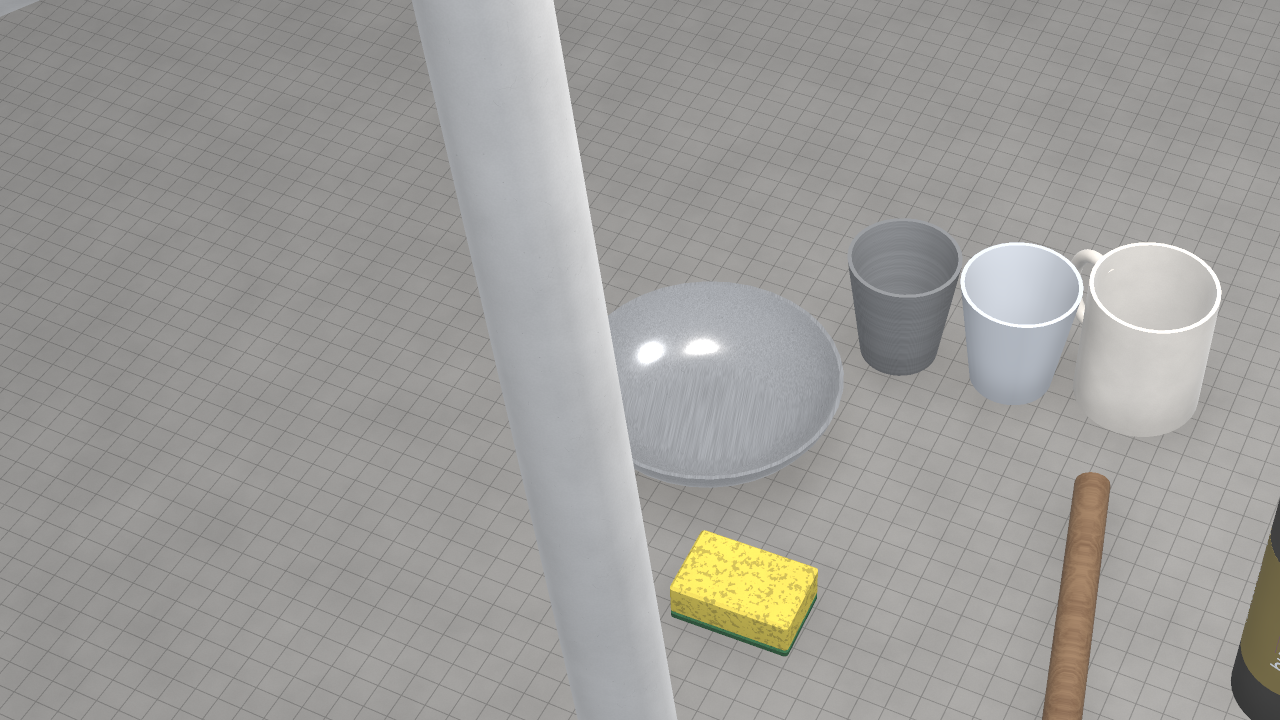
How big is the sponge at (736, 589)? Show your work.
Physical size: about 9.1 cm
Endpoints: (679, 569), (807, 614)
Size in pixels = sqrt((807 - 679)^2 + (614 - 569)^2) = 136 px
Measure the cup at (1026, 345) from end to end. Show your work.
Physical size: about 11.7 cm
Endpoints: (1017, 242), (1032, 401)
Size in pixels = sqrt((1032 - 1017)^2 + (401 - 242)^2) = 160 px
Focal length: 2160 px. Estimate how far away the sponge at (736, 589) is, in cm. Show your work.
Depth = focal length * physical size / size in pixels = 2160 * 9.1 / 136 = 144.5 cm
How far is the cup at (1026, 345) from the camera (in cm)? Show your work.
Depth = focal length * physical size / size in pixels = 2160 * 11.7 / 160 = 157.9 cm
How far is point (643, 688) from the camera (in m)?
1.031
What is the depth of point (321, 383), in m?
1.626
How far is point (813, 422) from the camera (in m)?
1.551
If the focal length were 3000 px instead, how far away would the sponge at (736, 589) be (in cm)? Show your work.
Depth = focal length * physical size / size in pixels = 3000 * 9.1 / 136 = 200.7 cm
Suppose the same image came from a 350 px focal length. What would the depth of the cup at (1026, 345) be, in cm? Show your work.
Depth = focal length * physical size / size in pixels = 350 * 11.7 / 160 = 25.6 cm
